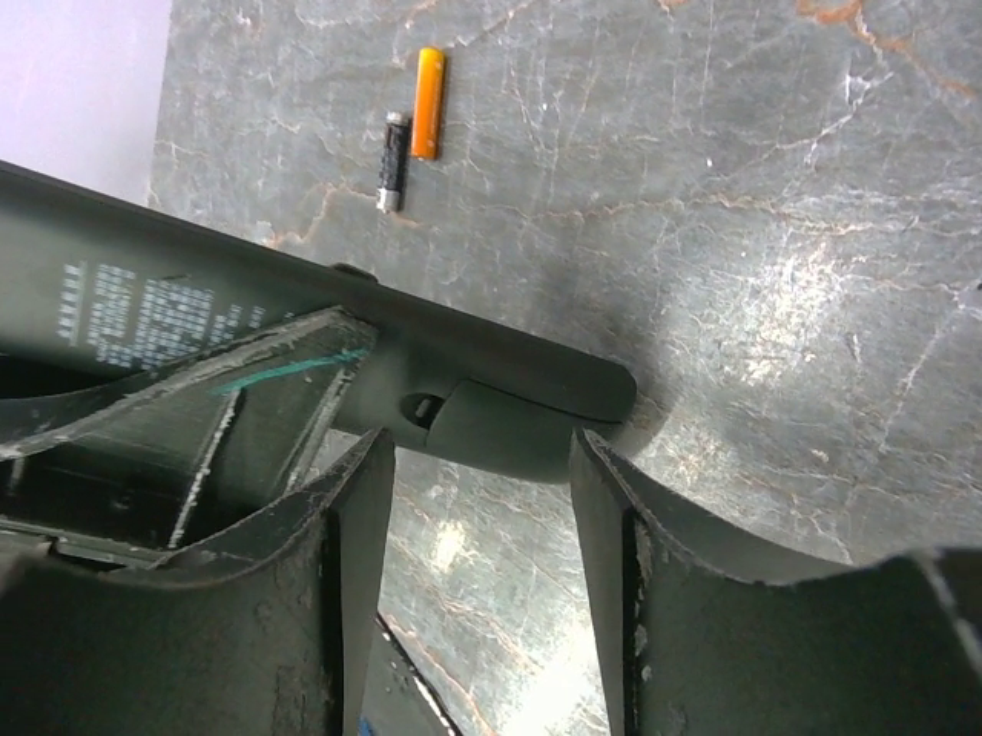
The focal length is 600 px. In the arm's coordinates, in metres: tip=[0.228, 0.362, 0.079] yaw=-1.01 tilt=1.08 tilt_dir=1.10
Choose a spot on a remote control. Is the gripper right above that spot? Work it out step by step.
Remote control: at (507, 402)
Going straight down, the gripper lands at: (558, 430)
Gap right in the picture ~ -0.008 m
Gap up in the picture ~ 0.008 m
Picture right, in the arm's axes = (cos(yaw), sin(yaw)) = (cos(-1.01), sin(-1.01)) = (0.532, -0.847)
Picture up, in the arm's axes = (-sin(yaw), cos(yaw)) = (0.847, 0.532)
Move = gap right * picture right + gap up * picture up = -0.008 * (0.532, -0.847) + 0.008 * (0.847, 0.532) = (0.003, 0.011) m
Goal = tip + move = (0.228, 0.362) + (0.003, 0.011) = (0.231, 0.373) m
Length of the move = sqrt(0.003**2 + 0.011**2) = 0.011 m
Lined up (within 0.02 m)? 0.011 < 0.02, so yes
